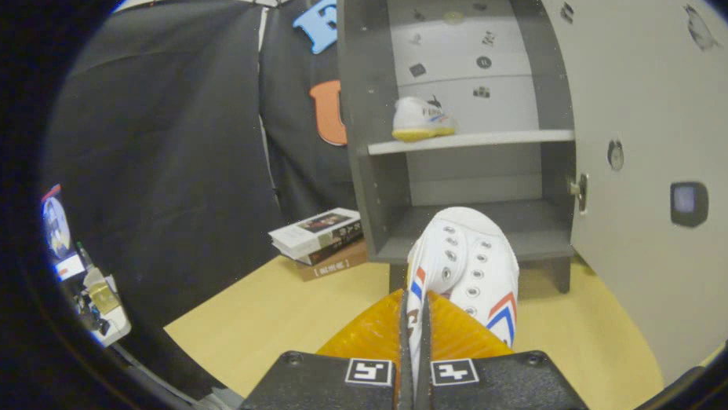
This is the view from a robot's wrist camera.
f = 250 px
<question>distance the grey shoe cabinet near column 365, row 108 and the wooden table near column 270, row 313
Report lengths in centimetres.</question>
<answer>53.5 centimetres.</answer>
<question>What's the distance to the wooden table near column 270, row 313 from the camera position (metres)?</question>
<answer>0.505 metres.</answer>
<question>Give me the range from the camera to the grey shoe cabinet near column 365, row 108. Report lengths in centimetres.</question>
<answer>41.0 centimetres.</answer>
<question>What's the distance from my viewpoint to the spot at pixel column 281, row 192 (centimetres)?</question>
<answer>112.3 centimetres.</answer>
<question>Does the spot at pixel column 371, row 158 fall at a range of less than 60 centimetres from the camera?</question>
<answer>Yes.</answer>
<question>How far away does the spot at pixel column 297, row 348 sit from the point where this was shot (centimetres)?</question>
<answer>39.1 centimetres.</answer>
